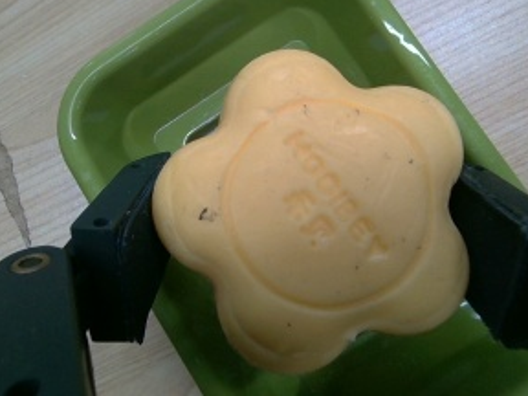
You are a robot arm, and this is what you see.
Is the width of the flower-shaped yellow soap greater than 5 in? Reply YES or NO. NO
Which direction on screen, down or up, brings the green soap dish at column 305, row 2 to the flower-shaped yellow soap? down
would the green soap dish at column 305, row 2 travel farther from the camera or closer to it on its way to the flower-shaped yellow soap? closer
